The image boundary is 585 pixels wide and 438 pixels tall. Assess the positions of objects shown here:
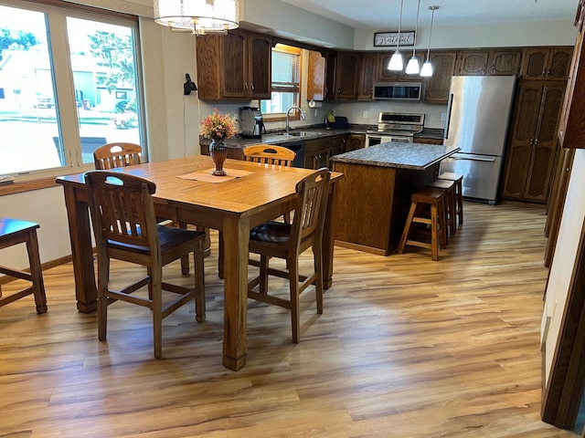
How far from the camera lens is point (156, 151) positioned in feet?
13.2

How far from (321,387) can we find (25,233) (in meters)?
1.97

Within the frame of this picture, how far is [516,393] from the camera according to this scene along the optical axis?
2.02m

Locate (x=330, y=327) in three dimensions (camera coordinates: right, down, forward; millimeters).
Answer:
(237, 676, 2578)

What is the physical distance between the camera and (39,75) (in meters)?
3.10

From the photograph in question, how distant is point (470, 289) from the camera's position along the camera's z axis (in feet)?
10.4

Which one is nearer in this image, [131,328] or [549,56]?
[131,328]

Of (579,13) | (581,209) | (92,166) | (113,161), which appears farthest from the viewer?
(92,166)

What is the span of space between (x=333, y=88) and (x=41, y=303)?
17.5 feet

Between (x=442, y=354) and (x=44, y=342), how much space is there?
224 centimetres

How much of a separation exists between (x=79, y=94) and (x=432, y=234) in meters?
3.23

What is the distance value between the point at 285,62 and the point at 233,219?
15.1 feet

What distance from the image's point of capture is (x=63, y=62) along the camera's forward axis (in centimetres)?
321

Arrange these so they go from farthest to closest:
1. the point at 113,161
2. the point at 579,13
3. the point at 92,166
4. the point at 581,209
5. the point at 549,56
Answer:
the point at 549,56, the point at 92,166, the point at 113,161, the point at 579,13, the point at 581,209

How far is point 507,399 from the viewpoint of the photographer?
6.51 feet

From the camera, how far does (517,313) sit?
9.21ft

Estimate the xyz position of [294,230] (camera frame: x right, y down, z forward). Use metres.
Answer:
(0.01, 0.06, 2.24)

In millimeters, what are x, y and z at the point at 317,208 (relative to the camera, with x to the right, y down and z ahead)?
(148, -62, 2430)

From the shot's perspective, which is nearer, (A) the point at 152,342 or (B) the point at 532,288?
(A) the point at 152,342

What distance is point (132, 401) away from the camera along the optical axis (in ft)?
6.20

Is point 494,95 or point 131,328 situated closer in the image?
point 131,328

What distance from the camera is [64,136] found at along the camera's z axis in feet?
10.9

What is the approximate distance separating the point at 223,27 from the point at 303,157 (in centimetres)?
299
